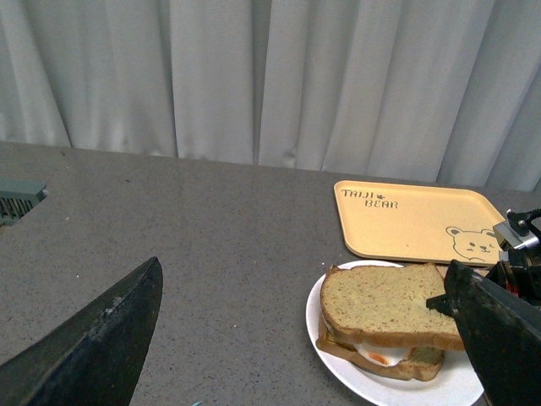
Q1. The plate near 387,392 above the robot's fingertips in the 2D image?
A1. No.

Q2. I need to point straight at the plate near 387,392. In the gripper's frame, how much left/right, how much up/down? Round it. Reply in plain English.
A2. To line the gripper up with the plate near 387,392 in its own frame, it should move 10 cm right and 25 cm down.

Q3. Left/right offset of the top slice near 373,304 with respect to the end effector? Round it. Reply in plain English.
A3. Centering the tool tip on the top slice near 373,304 calls for a sideways translation of 10 cm right.

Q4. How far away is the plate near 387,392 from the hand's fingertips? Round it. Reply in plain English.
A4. The gap from the gripper tips to the plate near 387,392 is around 29 cm.

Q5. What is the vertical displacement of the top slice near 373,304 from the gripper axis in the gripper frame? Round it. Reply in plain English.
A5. According to the wrist camera, the top slice near 373,304 sits relative to the claw's center line at 20 cm down.

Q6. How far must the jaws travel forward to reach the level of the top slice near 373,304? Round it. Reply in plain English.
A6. Counting only the direction the gripper points, the top slice near 373,304 is ahead of the jaw tips by 17 cm.

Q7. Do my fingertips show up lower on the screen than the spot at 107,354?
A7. No.

